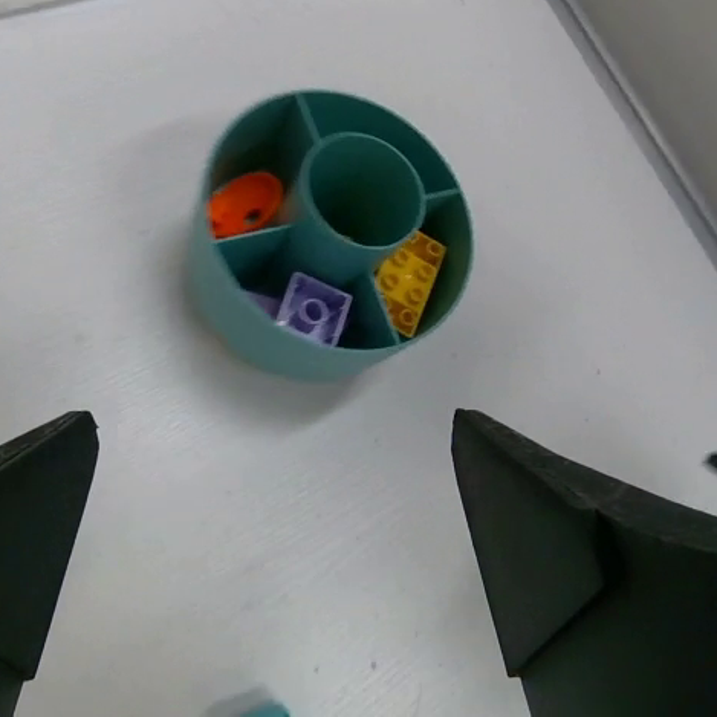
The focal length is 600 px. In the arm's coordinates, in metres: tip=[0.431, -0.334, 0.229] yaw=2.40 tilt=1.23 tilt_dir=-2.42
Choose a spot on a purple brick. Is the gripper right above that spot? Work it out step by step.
Purple brick: at (314, 308)
Where the gripper would land: (174, 501)
Offset right in the picture ≈ 0.059 m
Offset up in the picture ≈ 0.094 m
Picture right, in the arm's axes = (cos(yaw), sin(yaw)) = (cos(2.40), sin(2.40)) = (-0.737, 0.675)
Picture up, in the arm's axes = (-sin(yaw), cos(yaw)) = (-0.675, -0.737)
Move = offset right × picture right + offset up × picture up = 0.059 × (-0.737, 0.675) + 0.094 × (-0.675, -0.737) = (-0.107, -0.029) m
Target = tip + move = (0.431, -0.334) + (-0.107, -0.029) = (0.324, -0.363) m
Length of the move = √((-0.107)² + (-0.029)²) = 0.111 m
Lined up (within 0.02 m)? 0.111 ≥ 0.02, so no
